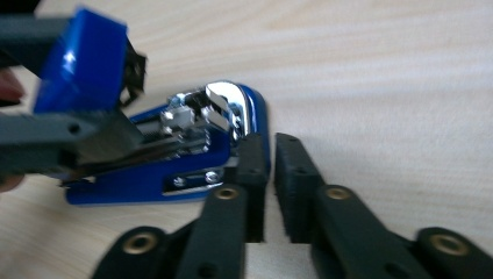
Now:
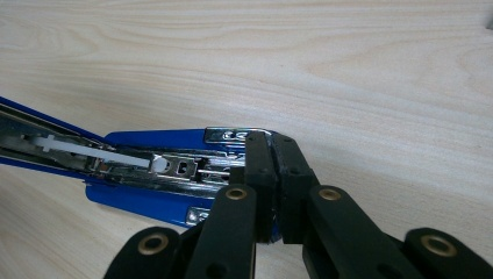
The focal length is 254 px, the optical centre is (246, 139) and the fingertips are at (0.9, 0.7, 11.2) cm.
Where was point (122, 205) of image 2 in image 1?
[104, 199]
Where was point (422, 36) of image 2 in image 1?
out of view
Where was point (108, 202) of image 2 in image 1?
[91, 201]
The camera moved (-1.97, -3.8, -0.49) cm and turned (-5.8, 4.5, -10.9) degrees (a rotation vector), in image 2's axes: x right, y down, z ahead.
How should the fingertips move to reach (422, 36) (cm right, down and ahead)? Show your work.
In image 1: out of view, so can't triangulate
Depth ≈ 13.7 cm
Right of the camera = (x - centre x) · depth / focal length = (422 - 246) · 13.7 / 254 = 9.5 cm
Down from the camera = (y - centre y) · depth / focal length = (36 - 139) · 13.7 / 254 = -5.6 cm
From the fingertips = (right, down, depth) - fingertips = (9.5, -5.6, 13.7) - (0.9, 0.7, 11.2) = (8.6, -6.3, 2.5) cm
Between the fingers? no
